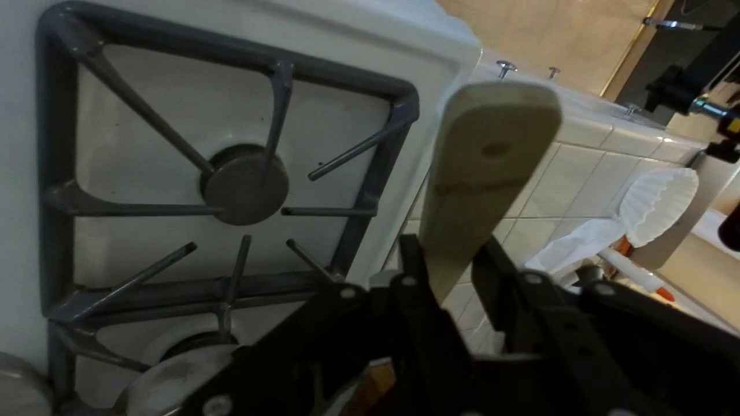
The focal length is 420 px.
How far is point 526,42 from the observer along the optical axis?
6.036ft

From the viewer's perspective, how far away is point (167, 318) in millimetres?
378

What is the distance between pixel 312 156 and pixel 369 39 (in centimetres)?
10.7

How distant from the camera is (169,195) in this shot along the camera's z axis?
0.319 m

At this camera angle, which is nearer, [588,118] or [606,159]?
[588,118]

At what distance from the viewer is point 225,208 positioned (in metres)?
0.337

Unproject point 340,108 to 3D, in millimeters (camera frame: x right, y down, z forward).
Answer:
(-27, -83, 346)

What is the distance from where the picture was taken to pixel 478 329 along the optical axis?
68.9 centimetres

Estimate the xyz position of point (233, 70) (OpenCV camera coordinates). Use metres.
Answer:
(-0.094, -0.095, 0.287)

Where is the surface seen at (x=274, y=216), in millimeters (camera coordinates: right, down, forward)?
(-88, 5, 379)

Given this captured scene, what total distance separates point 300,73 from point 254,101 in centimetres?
4.0

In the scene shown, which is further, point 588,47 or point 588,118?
point 588,47

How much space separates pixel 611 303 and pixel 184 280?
35.5 cm

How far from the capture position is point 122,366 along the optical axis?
0.363m

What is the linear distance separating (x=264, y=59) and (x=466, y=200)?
21.3cm

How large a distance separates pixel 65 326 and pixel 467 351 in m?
0.354

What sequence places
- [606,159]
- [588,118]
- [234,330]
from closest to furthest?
[234,330], [588,118], [606,159]

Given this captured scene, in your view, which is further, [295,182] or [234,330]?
[234,330]

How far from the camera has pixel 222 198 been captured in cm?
33.2

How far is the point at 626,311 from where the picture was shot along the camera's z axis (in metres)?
0.111

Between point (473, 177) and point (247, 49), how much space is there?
0.713 feet

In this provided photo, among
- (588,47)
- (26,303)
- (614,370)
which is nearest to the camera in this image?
(614,370)

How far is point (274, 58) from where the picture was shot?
286mm
